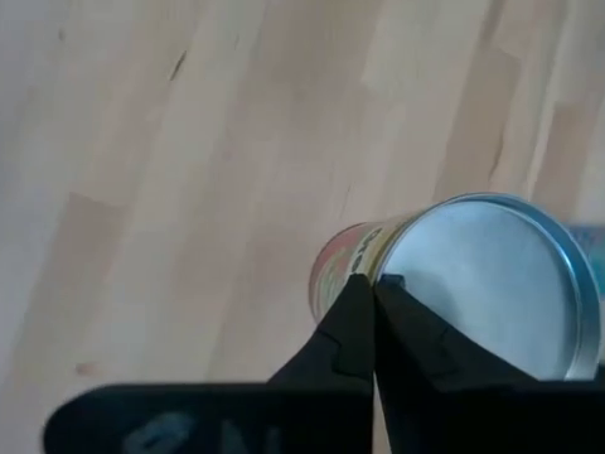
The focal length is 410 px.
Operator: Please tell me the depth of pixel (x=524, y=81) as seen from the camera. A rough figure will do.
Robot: 37 centimetres
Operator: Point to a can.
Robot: (x=479, y=295)
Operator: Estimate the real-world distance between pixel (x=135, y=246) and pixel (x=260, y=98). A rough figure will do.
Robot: 16 centimetres
